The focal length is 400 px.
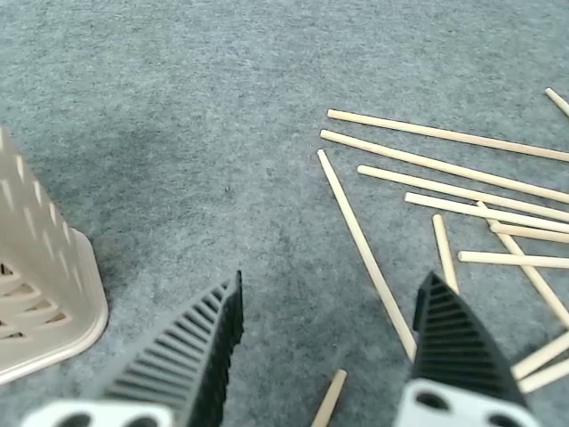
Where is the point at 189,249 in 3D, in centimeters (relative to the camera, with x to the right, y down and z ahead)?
(-4.7, 1.9, 20.9)

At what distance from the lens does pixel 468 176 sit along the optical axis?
0.781 feet

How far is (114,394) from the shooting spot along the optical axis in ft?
0.260

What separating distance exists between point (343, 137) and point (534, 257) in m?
0.124

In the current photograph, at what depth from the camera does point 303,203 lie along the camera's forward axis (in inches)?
8.93

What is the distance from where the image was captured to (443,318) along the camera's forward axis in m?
0.104

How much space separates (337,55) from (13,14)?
25.0 centimetres

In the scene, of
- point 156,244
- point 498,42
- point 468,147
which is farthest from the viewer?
point 498,42

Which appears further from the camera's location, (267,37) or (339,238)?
(267,37)

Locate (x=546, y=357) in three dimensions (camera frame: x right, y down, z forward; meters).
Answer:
(0.122, 0.066, 0.185)

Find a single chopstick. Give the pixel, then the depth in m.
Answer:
(329,401), 0.174 m

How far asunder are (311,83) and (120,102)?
0.420ft

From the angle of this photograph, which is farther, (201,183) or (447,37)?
(447,37)

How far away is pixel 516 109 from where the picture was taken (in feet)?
0.897

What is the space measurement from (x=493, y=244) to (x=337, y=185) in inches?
3.54

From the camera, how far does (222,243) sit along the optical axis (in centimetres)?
21.2

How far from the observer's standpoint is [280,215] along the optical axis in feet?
0.728

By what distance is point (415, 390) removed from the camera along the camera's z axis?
0.249ft
